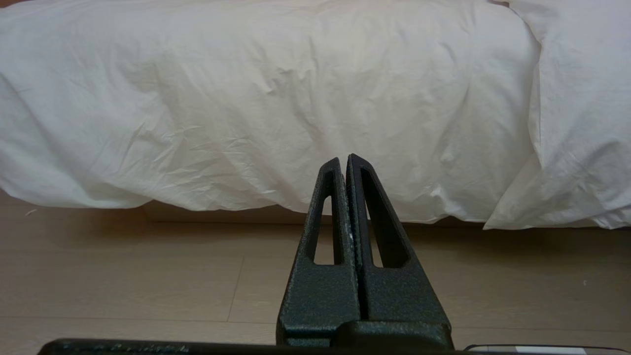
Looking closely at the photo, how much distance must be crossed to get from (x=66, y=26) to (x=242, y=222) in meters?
0.639

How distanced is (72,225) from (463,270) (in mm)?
1193

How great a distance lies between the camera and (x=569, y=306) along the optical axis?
79.2cm

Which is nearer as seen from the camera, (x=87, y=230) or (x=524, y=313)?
(x=524, y=313)

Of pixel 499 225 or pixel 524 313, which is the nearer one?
pixel 499 225

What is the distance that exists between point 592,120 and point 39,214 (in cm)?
149.3

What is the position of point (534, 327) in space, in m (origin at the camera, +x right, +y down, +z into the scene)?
(0.517, 0.347, 0.756)

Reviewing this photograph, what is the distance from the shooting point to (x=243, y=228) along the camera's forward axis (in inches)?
39.26

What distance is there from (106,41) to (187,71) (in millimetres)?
185

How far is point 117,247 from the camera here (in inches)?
37.16

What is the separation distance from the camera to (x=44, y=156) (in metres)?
0.681

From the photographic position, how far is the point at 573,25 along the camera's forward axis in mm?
576

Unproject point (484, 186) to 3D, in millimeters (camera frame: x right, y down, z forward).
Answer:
(369, 11, 703)

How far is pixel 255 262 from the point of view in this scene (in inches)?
35.45

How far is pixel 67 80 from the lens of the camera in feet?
2.128

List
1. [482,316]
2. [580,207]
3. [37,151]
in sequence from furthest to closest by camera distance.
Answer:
[482,316], [37,151], [580,207]

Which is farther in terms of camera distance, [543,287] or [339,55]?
[543,287]

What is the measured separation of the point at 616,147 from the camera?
1.804ft

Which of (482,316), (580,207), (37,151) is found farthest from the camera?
(482,316)

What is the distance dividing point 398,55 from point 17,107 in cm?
77.7

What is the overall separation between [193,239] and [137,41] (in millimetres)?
558

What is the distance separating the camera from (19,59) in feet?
2.114

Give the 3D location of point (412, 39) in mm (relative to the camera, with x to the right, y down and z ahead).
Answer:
(192, -284, 641)
